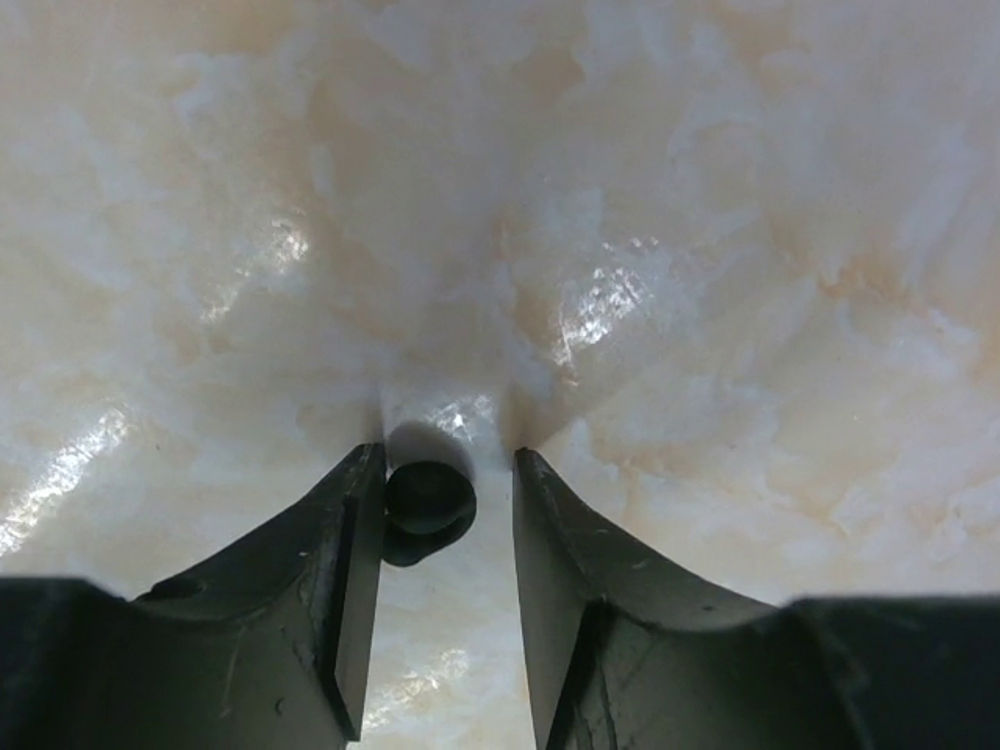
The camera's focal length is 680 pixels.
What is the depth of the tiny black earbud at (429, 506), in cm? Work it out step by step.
True size ≈ 2.2 cm
Endpoints: (427, 555), (432, 461)
Size in pixels = √((432 − 427)² + (555 − 461)²) = 94 px
Depth = focal length × true size ÷ size in pixels = 680 × 2.2 ÷ 94 = 15.9 cm
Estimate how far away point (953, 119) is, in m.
0.117
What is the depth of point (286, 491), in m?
0.155
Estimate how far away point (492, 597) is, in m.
0.174
